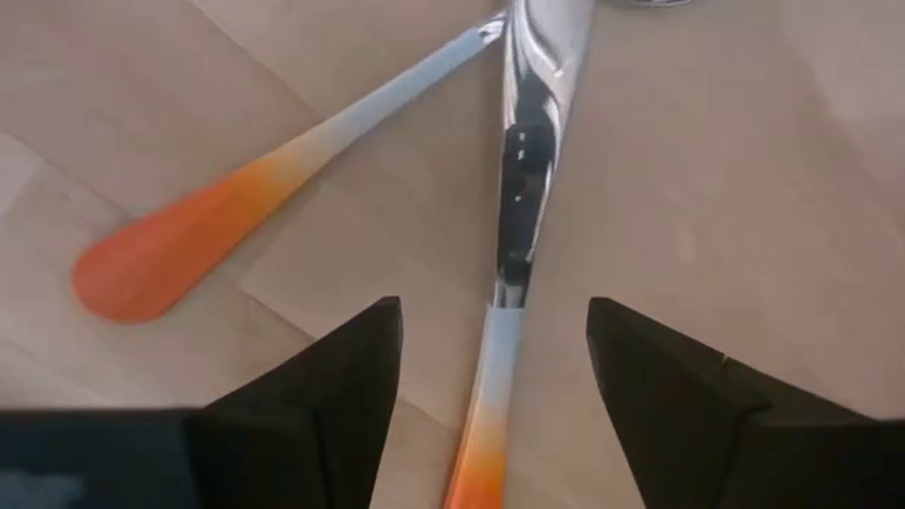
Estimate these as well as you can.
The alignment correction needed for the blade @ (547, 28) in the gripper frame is 1.1 cm right and 6.7 cm up.
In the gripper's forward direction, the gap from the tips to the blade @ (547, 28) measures 1.6 cm.
